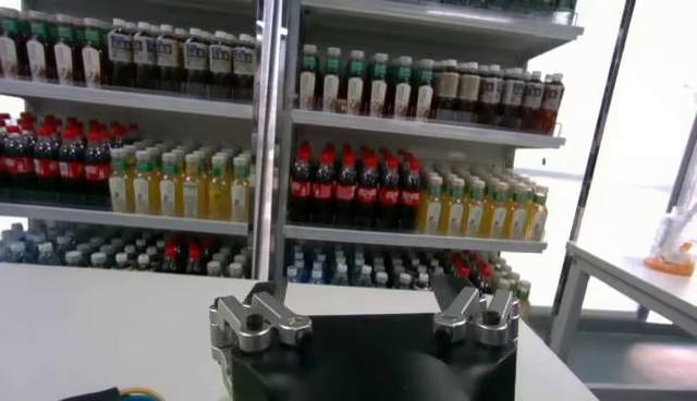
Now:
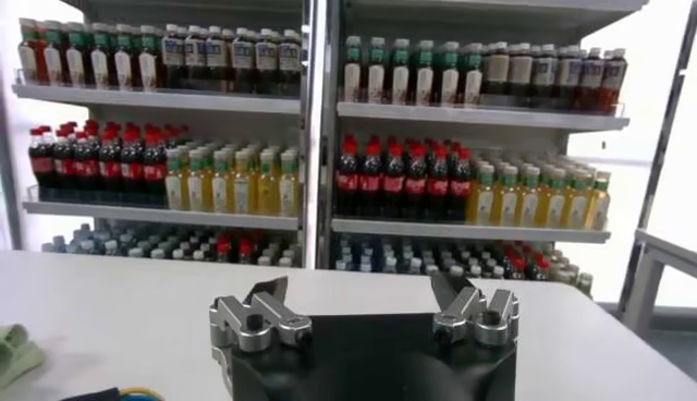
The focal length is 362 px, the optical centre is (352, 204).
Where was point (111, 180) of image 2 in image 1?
[47, 178]
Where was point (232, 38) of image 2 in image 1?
[185, 38]
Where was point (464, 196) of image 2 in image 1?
[414, 206]
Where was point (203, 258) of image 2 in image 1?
[148, 262]
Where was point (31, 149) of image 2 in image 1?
out of view
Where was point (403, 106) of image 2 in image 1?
[357, 116]
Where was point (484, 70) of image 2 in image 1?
[435, 85]
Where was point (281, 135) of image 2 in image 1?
[234, 139]
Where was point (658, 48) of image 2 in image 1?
[594, 73]
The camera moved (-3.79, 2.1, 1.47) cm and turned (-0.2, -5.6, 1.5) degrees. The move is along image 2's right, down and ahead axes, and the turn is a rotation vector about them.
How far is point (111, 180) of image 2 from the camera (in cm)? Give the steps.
Match in image 1: (47, 178)
Lens distortion: small
Without the rotation = (47, 178) rotated by (0.2, 5.6, -1.5) degrees = (102, 186)
Parallax in x = 102 − 111 = -9 px, too small to triangulate
Depth ≈ 113.8 cm
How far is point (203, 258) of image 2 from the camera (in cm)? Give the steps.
Match in image 1: (148, 262)
Lens distortion: small
Without the rotation = (148, 262) rotated by (0.2, 5.6, -1.5) degrees = (194, 263)
Parallax in x = 194 − 203 = -9 px, too small to triangulate
Depth ≈ 118.4 cm
